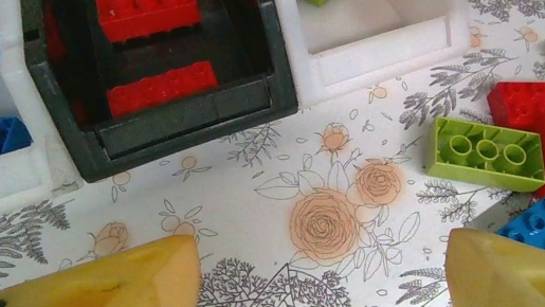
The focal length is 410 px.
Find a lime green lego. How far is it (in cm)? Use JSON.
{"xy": [486, 155], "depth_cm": 24.8}
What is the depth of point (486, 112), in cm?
27.8
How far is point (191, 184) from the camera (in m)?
0.242
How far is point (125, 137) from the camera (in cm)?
21.2
